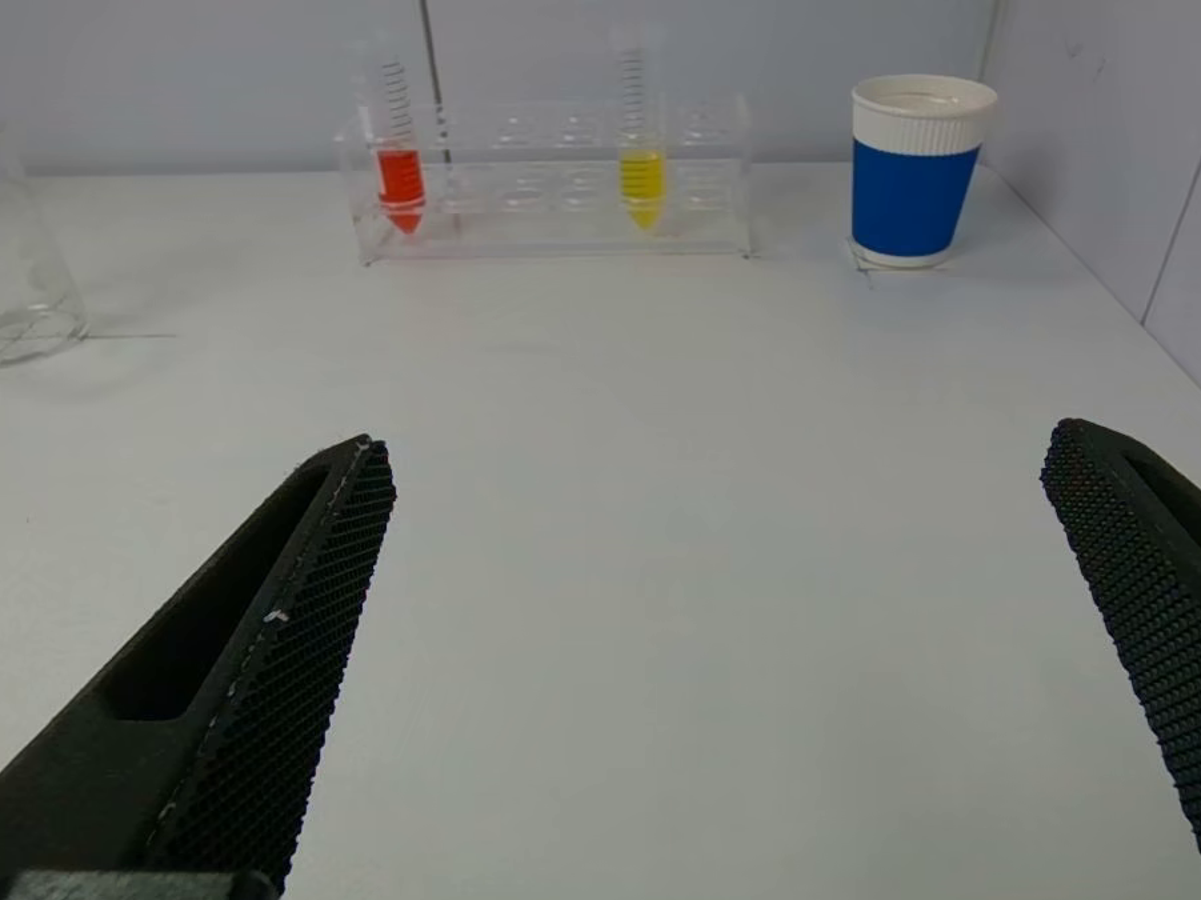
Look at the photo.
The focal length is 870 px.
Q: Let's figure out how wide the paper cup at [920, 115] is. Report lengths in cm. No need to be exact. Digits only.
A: 6
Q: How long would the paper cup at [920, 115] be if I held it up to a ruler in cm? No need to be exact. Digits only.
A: 11
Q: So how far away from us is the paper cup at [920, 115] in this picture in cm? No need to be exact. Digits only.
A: 44
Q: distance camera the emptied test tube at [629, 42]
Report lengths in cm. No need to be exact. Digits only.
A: 62
